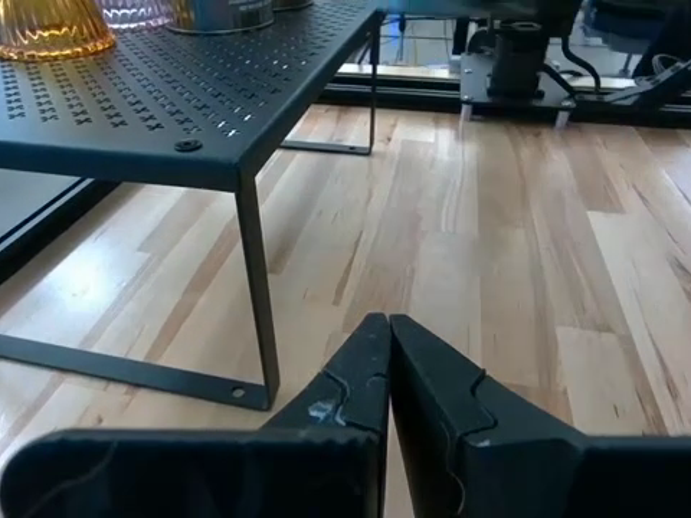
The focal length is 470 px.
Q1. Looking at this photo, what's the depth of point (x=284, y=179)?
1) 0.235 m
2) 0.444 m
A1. 2

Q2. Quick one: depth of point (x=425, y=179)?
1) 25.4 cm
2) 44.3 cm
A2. 2

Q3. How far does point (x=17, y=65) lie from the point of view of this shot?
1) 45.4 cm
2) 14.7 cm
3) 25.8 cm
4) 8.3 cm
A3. 3

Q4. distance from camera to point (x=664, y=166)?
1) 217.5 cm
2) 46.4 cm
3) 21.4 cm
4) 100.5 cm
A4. 2

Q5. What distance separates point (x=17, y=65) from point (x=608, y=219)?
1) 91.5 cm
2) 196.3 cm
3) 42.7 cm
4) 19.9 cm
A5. 3

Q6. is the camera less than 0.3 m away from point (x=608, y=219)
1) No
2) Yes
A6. 1

